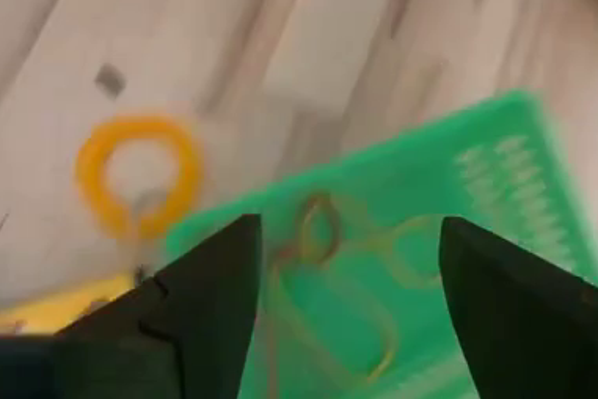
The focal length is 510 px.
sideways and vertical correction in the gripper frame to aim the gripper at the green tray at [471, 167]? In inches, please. Move 2.4 in to the right and 1.4 in down.
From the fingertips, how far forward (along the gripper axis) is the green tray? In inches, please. 4.8 in more.
